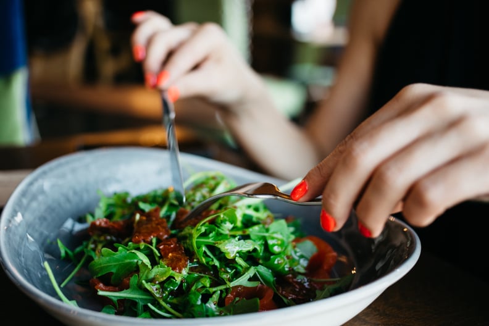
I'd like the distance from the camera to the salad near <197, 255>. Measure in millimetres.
379 mm

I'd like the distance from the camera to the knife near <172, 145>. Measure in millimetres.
476 mm

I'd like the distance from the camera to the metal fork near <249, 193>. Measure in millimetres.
386 mm

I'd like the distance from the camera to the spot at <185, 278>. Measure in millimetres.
369 mm

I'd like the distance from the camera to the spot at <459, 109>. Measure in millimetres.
303 mm

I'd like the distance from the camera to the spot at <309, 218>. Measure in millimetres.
461 mm

